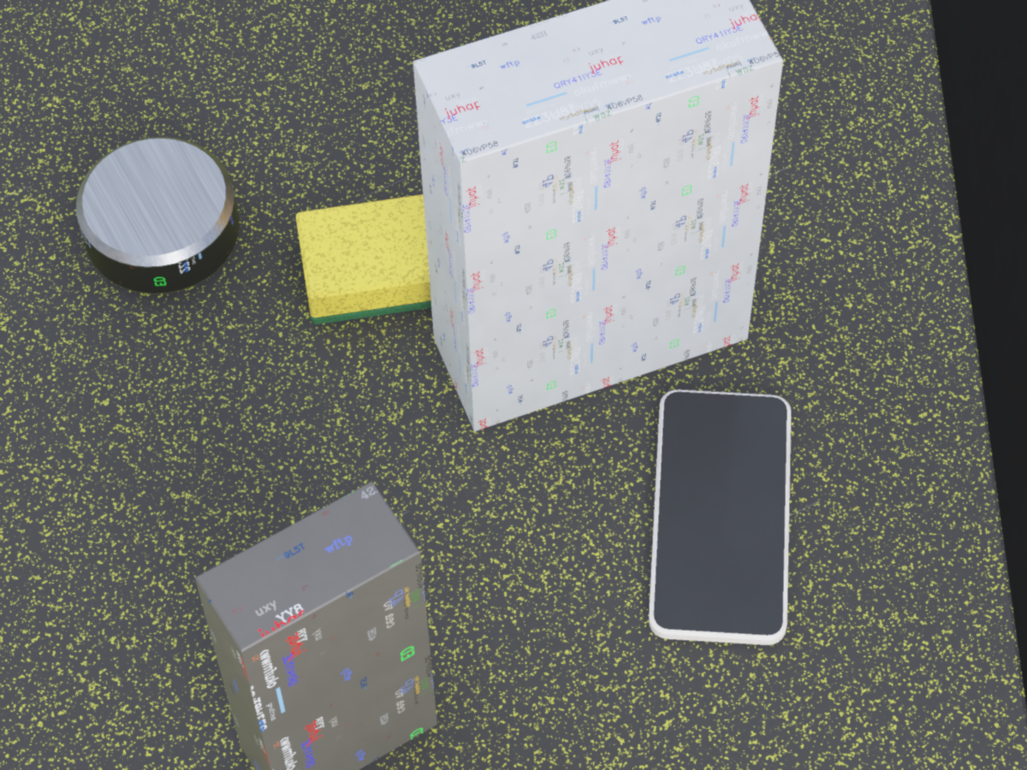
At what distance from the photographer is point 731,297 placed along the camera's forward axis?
1293mm

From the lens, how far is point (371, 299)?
4.370ft

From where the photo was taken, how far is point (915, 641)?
1.245 metres

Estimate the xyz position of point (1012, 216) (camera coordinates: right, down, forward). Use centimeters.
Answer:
(42.5, -14.4, 213.7)

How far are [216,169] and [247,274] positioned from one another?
0.193ft

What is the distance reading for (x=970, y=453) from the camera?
1299mm

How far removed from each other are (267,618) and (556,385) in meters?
0.296

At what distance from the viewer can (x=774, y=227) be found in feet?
4.507

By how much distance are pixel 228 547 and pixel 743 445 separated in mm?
269

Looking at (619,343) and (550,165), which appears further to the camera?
(619,343)

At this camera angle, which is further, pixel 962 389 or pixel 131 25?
pixel 131 25

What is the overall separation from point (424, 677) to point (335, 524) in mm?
130

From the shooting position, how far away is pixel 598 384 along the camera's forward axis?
1317mm

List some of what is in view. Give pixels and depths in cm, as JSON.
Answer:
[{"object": "sponge", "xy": [365, 259], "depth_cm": 133.2}]

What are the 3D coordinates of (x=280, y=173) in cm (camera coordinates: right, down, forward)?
(-13.0, -11.8, 139.6)

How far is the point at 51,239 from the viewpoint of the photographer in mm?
1376

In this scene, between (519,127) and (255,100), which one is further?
(255,100)

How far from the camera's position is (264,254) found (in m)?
1.369
